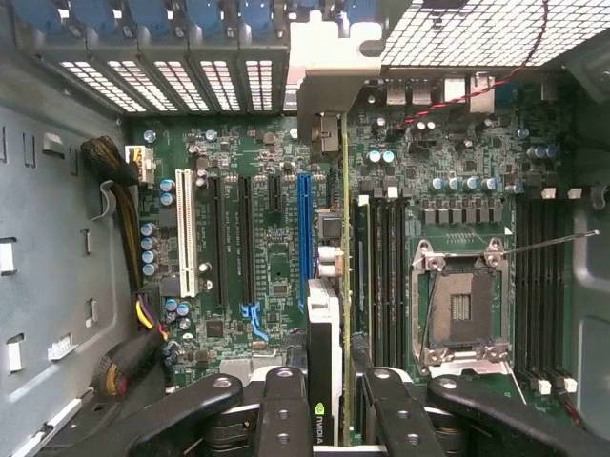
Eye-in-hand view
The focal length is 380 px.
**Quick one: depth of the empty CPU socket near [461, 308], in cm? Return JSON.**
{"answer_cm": 28.0}

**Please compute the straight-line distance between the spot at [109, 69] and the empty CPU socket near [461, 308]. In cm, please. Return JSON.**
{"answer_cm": 26.9}

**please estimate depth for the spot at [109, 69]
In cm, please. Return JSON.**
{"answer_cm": 17.0}

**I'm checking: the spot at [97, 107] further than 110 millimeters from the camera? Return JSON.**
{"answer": true}

